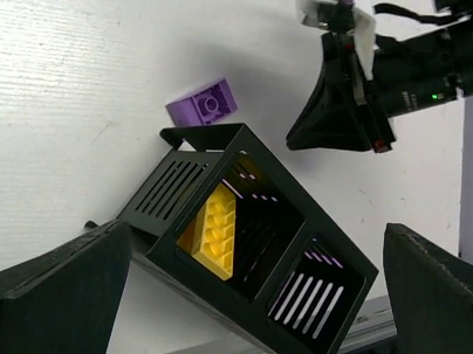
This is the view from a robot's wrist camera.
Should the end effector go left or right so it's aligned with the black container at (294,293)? right
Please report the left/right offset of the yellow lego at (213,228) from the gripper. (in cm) 4 centimeters to the left
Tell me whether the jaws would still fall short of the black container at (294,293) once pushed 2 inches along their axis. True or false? true
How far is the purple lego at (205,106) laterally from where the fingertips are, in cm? 5 centimeters to the left
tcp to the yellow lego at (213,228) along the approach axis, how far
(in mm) 107 millimeters
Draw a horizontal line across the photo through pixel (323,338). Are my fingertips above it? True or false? true
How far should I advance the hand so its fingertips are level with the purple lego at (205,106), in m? 0.23 meters
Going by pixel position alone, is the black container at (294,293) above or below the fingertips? below
